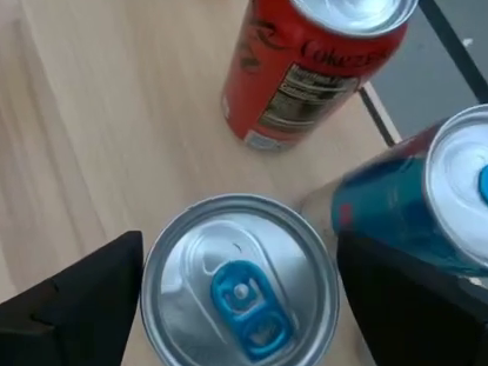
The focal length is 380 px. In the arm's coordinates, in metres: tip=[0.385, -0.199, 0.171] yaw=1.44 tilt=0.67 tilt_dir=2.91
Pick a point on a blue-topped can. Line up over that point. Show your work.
Blue-topped can: at (468, 198)
Where the gripper would land: (245, 244)
Error right in the picture ≈ 0.065 m
Error up in the picture ≈ 0.013 m
Picture right, in the arm's axes = (cos(yaw), sin(yaw)) = (cos(1.44), sin(1.44)) = (0.130, 0.991)
Picture up, in the arm's axes = (-sin(yaw), cos(yaw)) = (-0.991, 0.130)
Move = error right × picture right + error up × picture up = 0.065 × (0.130, 0.991) + 0.013 × (-0.991, 0.130) = (-0.004, 0.066) m
Goal = tip + move = (0.385, -0.199) + (-0.004, 0.066) = (0.381, -0.133) m
Distance to move = √((-0.004)² + 0.066²) = 0.066 m
Lined up before the move (within 0.02 m)? 0.066 ≥ 0.02, so no
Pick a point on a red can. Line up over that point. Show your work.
Red can: at (331, 11)
Where the gripper would land: (245, 244)
Error right in the picture ≈ 0.032 m
Error up in the picture ≈ 0.083 m
Picture right, in the arm's axes = (cos(yaw), sin(yaw)) = (cos(1.44), sin(1.44)) = (0.130, 0.991)
Picture up, in the arm's axes = (-sin(yaw), cos(yaw)) = (-0.991, 0.130)
Move = error right × picture right + error up × picture up = 0.032 × (0.130, 0.991) + 0.083 × (-0.991, 0.130) = (-0.078, 0.043) m
Goal = tip + move = (0.385, -0.199) + (-0.078, 0.043) = (0.307, -0.156) m
Distance to move = √((-0.078)² + 0.043²) = 0.089 m
Lined up before the move (within 0.02 m)? 0.089 ≥ 0.02, so no
